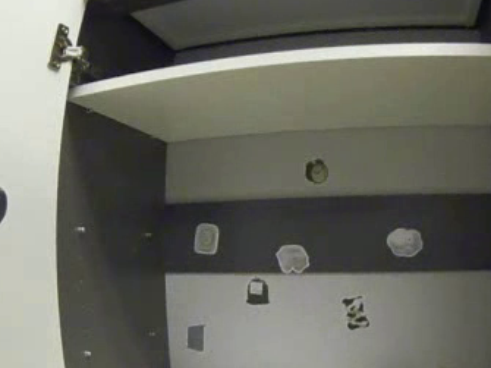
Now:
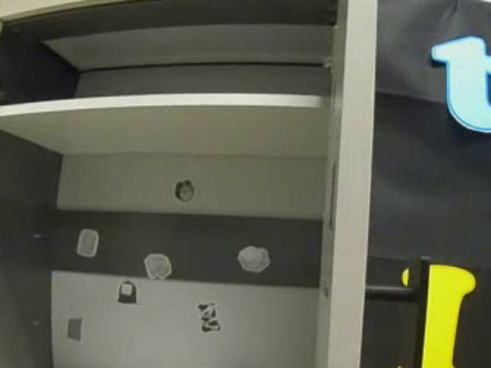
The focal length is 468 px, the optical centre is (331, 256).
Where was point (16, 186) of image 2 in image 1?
[119, 178]
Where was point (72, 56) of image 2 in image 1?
[166, 32]
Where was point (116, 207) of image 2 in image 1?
[236, 196]
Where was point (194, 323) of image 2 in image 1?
[338, 320]
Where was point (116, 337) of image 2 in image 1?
[246, 344]
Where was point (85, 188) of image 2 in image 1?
[197, 178]
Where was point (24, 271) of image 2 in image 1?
[134, 276]
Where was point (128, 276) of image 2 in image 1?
[256, 273]
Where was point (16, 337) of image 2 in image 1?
[130, 352]
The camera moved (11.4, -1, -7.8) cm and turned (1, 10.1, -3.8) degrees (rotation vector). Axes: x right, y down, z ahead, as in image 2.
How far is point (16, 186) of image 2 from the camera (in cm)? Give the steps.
Match in image 1: (119, 178)
Lens distortion: too large to triangulate
Estimated depth ~ 59.9 cm
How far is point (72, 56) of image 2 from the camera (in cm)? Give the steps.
Match in image 1: (166, 32)
Lens distortion: too large to triangulate
Estimated depth ~ 64.2 cm
